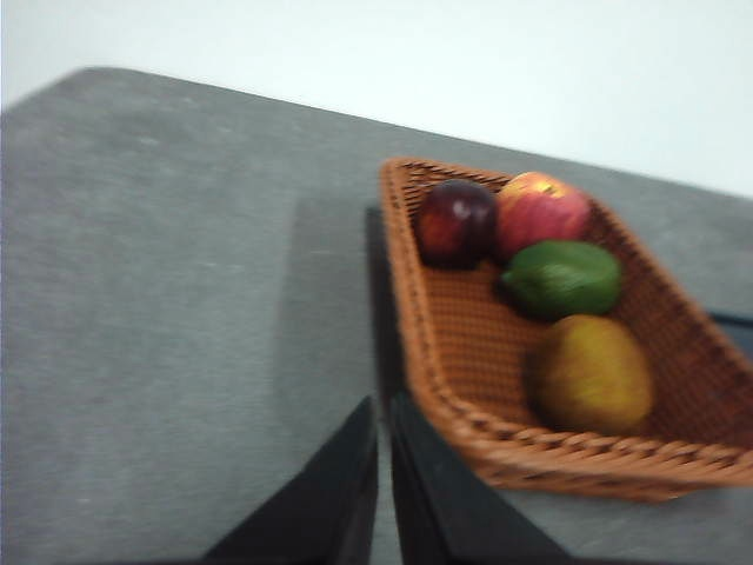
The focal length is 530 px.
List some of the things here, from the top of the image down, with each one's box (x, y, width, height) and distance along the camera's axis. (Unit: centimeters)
- brown wicker basket: [381, 158, 372, 342]; 33.3 cm
- red apple: [494, 172, 97, 89]; 39.0 cm
- red apple: [414, 180, 83, 88]; 37.9 cm
- yellow-brown round fruit: [526, 314, 128, 122]; 27.3 cm

